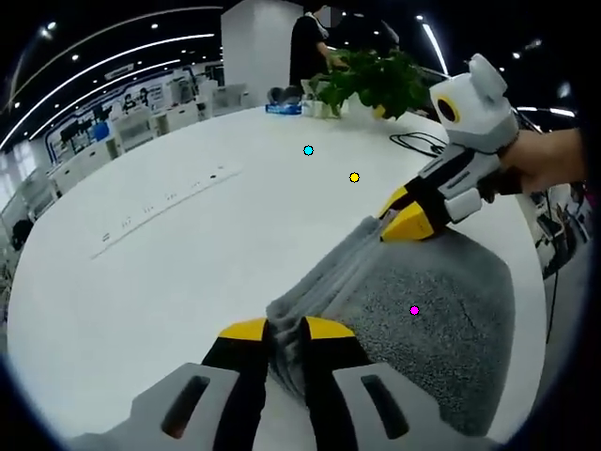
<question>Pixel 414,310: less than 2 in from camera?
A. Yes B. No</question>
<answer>B</answer>
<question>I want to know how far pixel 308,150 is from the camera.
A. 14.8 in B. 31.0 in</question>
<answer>A</answer>
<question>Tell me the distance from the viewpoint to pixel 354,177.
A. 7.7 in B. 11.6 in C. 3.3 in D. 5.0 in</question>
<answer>B</answer>
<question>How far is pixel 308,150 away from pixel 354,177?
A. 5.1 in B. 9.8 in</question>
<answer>A</answer>
